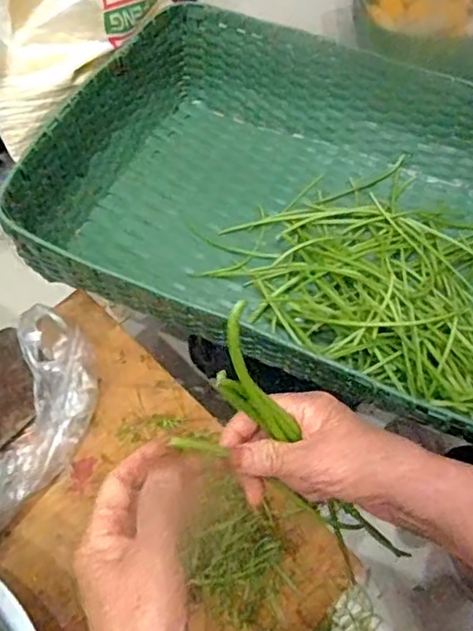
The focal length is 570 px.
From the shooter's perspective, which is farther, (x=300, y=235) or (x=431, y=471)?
(x=300, y=235)

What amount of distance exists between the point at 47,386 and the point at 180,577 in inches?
11.54

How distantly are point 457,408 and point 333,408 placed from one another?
0.289 meters

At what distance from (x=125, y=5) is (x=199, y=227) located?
314 mm

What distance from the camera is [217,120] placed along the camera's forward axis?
841 millimetres

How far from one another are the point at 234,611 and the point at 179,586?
0.799 feet

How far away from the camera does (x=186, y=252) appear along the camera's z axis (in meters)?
0.719

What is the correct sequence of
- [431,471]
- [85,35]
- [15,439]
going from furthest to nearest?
[85,35] > [15,439] > [431,471]

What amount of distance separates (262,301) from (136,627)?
1.376 ft

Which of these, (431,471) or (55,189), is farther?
(55,189)

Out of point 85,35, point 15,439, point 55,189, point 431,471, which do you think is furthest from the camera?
point 85,35

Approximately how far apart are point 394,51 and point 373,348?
24.46 inches

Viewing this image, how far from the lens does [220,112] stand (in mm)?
845

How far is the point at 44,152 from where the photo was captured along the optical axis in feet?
2.081

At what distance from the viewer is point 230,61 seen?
79.9cm

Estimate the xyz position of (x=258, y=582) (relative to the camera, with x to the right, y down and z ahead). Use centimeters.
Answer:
(2.3, 22.6, 52.1)

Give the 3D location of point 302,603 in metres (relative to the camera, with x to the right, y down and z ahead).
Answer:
(0.061, 0.245, 0.521)

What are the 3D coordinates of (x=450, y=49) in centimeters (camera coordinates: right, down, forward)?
(35.8, -44.6, 87.9)

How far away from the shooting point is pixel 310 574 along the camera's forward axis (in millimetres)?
532

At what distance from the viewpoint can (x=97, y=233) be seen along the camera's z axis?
72.4cm

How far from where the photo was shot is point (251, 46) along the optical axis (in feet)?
2.544

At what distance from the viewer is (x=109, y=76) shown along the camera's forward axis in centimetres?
69.6

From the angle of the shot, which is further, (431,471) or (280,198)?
(280,198)
